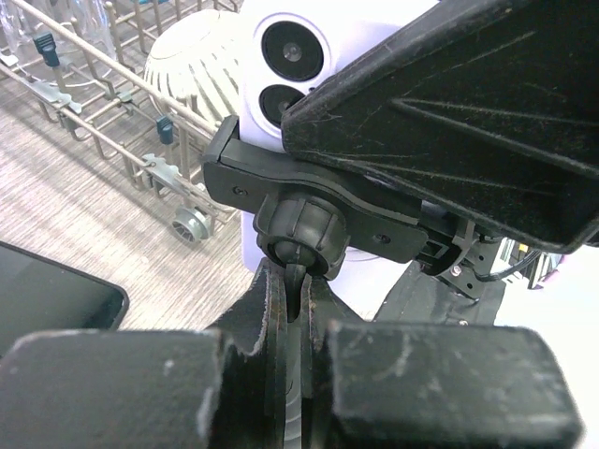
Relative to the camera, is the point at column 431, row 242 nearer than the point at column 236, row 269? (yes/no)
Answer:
yes
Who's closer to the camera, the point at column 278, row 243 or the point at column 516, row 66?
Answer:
the point at column 516, row 66
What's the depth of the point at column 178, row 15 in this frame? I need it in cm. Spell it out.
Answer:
forty-three centimetres
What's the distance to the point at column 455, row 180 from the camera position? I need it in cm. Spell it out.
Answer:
ten centimetres
